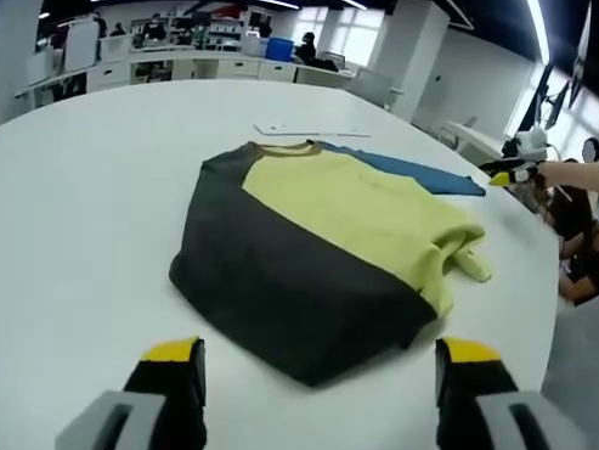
Pixel [171, 269] sits 18.5cm from the camera.
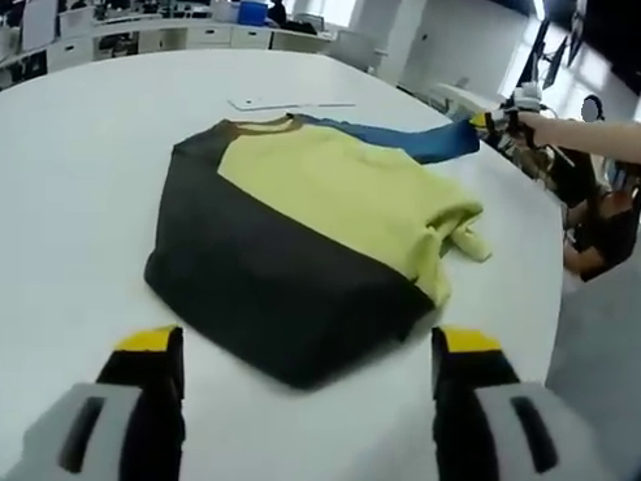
Pixel [366, 86] sits 77.6cm from the camera.
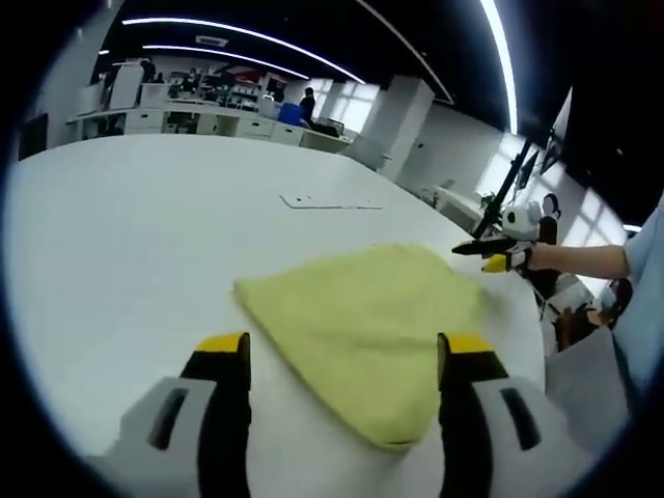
Pixel [402, 338] sits 21.2cm from the camera.
